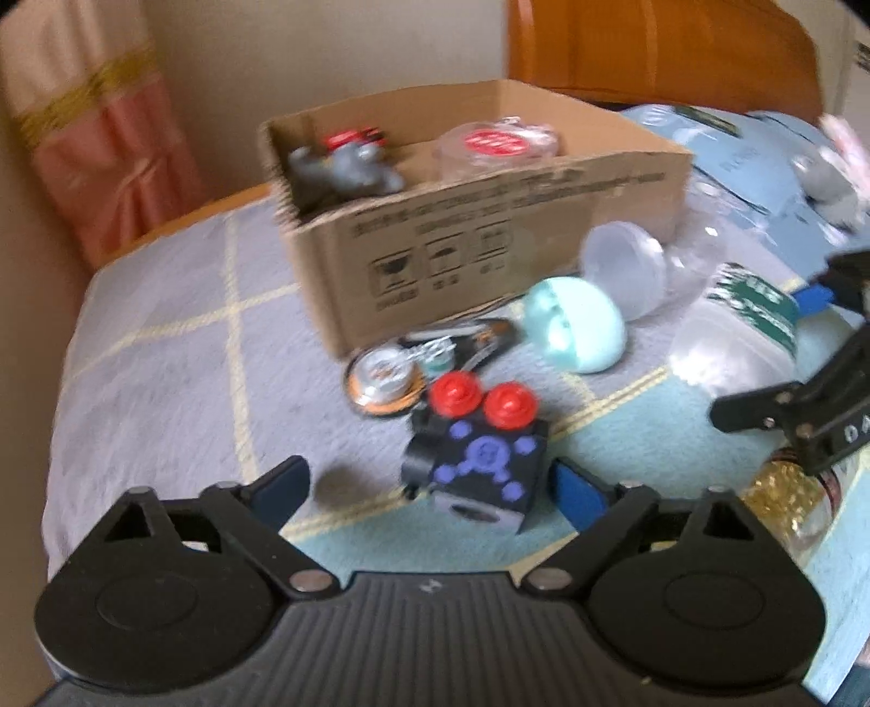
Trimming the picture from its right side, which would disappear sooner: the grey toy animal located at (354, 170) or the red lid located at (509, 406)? the red lid
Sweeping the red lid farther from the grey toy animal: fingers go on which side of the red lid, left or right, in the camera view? left
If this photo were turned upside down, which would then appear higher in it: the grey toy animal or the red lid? the red lid
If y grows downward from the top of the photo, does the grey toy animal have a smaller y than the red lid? yes
